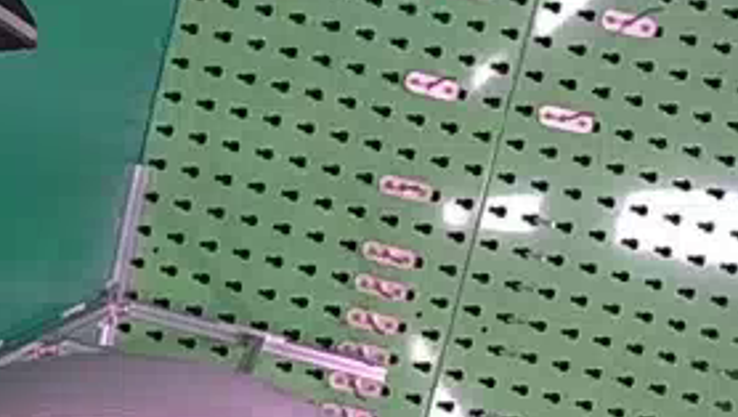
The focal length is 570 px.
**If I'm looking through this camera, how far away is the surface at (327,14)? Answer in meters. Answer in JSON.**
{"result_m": 0.826}

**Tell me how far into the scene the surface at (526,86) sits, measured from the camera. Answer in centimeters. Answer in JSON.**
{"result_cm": 85.5}

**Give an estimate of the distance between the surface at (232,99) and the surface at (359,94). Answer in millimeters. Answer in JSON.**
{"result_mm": 182}

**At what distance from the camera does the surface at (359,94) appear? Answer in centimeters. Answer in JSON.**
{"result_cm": 83.2}

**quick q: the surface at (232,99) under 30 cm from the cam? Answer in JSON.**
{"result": false}

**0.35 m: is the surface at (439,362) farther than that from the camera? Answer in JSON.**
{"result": true}

